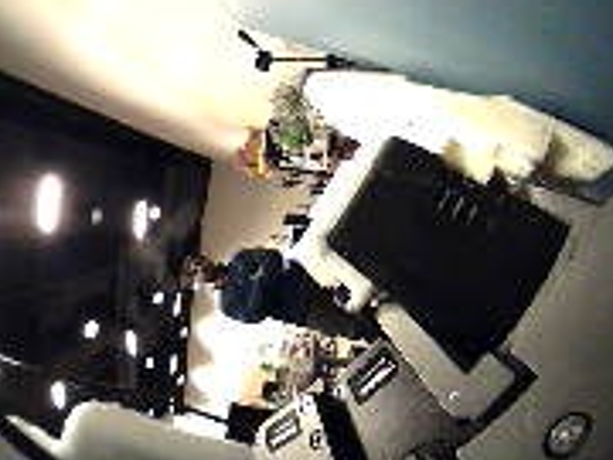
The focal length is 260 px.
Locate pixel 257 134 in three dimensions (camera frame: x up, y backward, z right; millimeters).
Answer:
(1019, -2656, -523)

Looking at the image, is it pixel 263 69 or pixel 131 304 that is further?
pixel 131 304

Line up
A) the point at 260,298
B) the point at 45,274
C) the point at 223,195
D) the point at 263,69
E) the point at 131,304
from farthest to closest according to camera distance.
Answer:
the point at 223,195, the point at 131,304, the point at 45,274, the point at 260,298, the point at 263,69

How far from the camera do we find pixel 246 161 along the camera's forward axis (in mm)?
2703

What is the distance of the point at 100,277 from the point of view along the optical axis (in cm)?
309.7

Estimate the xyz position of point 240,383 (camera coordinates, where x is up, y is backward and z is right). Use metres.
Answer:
(-3.552, -5.587, -1.360)

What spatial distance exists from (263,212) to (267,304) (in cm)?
407.6

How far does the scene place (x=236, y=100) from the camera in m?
1.811

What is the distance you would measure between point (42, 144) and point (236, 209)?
4.022 metres

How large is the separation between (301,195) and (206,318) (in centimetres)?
348.0

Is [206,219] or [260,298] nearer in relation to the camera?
[260,298]

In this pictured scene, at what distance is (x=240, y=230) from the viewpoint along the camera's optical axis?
5632 millimetres

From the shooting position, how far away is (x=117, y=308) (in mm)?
3470

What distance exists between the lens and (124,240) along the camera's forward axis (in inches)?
136.96

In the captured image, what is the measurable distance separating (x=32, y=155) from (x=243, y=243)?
4.265 meters

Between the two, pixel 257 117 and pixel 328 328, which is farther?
pixel 257 117

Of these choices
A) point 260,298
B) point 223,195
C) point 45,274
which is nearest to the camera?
point 260,298

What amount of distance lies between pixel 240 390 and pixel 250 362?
2.620 feet

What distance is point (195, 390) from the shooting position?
5.656m

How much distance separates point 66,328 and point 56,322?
0.216 meters

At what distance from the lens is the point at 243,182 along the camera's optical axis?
5.640m

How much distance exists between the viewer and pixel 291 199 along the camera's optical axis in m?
5.607

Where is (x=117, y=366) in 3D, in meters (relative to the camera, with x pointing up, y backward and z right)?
(-2.432, -3.470, -2.903)
